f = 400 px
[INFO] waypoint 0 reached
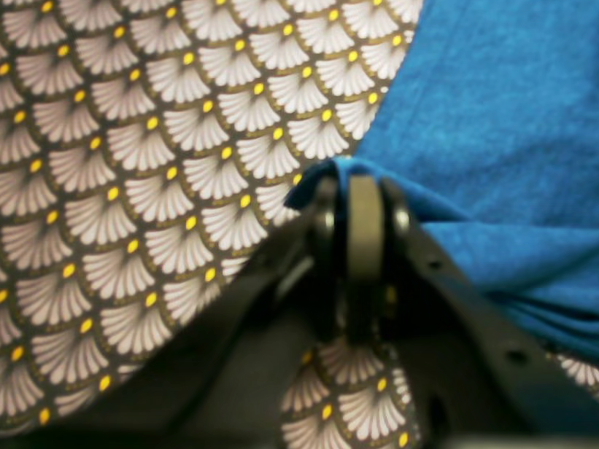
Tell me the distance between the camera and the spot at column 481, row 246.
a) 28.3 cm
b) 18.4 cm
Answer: b)
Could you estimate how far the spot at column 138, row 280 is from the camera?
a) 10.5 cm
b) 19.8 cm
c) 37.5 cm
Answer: b)
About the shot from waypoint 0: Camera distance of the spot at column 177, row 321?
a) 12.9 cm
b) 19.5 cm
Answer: b)
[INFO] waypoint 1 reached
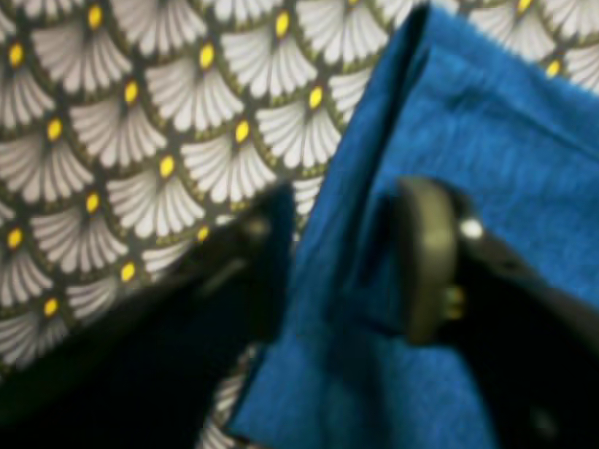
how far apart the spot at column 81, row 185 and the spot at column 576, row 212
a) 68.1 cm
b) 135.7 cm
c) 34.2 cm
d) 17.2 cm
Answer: d)
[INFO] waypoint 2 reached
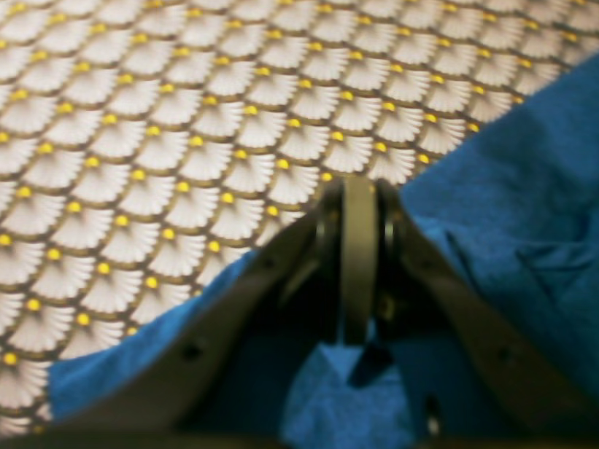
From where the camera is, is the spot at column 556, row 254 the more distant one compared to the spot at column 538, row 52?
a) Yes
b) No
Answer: b)
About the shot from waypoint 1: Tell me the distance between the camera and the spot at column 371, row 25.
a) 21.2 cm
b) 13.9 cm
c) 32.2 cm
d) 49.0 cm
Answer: b)
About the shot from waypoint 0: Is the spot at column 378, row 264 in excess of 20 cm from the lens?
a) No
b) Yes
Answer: a)
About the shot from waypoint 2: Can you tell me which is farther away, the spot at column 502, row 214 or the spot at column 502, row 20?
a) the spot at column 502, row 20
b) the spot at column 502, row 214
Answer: a)
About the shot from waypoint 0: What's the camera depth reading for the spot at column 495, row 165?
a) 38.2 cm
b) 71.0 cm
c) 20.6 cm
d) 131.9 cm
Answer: c)
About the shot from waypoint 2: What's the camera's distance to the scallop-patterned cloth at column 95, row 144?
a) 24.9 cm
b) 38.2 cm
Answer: a)
